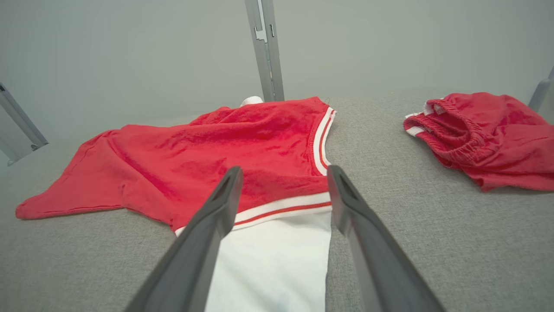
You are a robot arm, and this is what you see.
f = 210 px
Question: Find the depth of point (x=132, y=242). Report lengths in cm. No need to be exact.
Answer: It's roughly 22 cm from the lens.

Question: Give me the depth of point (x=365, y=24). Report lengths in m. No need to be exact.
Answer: Somewhere near 0.65 m.

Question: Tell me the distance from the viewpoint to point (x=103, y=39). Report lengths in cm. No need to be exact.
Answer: Depth: 67 cm.

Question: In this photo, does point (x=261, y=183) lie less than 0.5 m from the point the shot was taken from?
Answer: Yes.

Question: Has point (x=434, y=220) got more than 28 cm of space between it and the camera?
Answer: No.

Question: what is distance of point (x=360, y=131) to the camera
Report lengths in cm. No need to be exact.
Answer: Somewhere near 32 cm.

